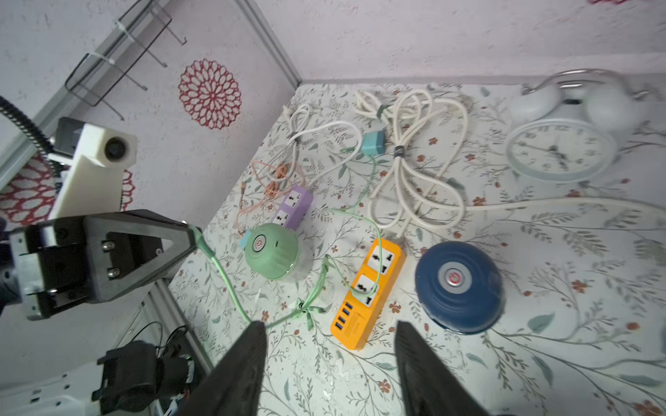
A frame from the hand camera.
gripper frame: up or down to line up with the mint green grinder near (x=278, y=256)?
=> Down.
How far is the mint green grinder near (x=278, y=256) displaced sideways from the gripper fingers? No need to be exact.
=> 9 cm left.
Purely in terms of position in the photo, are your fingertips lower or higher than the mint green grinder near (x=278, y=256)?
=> Lower.
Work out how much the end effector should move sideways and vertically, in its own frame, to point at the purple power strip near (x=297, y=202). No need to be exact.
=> 8 cm left, 14 cm down.
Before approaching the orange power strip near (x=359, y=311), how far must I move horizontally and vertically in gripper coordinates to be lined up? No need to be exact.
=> 4 cm right, 20 cm down.
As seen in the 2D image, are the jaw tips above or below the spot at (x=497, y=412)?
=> Above.
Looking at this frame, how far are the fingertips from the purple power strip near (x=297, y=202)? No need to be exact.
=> 42 cm.
